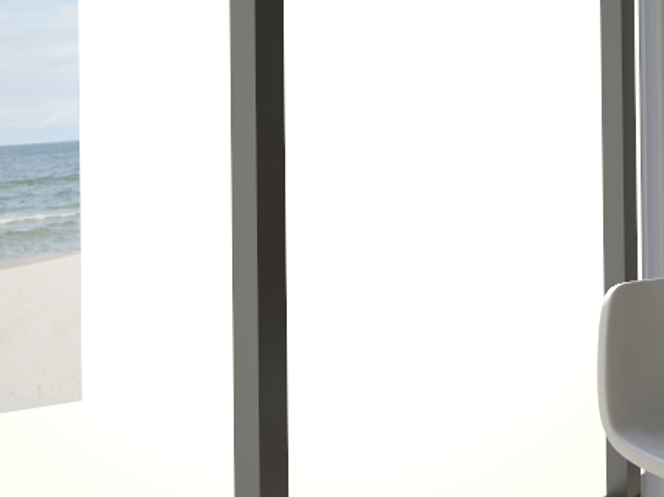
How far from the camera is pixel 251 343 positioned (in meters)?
2.32

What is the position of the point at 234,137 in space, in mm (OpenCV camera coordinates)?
(-162, -183, 2290)

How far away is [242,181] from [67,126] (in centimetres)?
1151

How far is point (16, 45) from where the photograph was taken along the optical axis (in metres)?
13.1

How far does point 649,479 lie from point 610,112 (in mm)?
856

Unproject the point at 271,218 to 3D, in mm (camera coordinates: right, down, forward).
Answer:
(-100, -50, 2313)

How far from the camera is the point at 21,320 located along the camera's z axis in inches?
531

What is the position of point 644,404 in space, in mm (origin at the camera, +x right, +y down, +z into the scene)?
(615, 300, 2814)

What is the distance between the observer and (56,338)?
1372 cm

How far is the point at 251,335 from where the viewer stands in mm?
2318

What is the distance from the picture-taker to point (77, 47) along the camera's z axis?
44.1 ft

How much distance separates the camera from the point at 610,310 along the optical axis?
2784 millimetres

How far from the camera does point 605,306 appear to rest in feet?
9.16

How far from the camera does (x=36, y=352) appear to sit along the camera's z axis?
13.6 m
